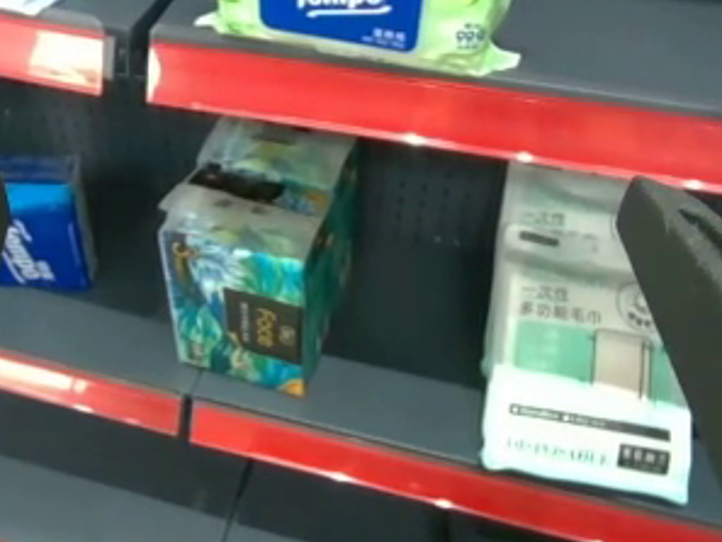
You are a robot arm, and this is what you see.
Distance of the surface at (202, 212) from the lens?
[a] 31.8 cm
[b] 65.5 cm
[b] 65.5 cm
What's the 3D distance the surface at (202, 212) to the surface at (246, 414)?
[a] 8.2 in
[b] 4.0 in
[a] 8.2 in
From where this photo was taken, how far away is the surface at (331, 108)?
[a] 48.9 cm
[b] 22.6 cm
[a] 48.9 cm
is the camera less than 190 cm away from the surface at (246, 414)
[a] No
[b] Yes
[b] Yes
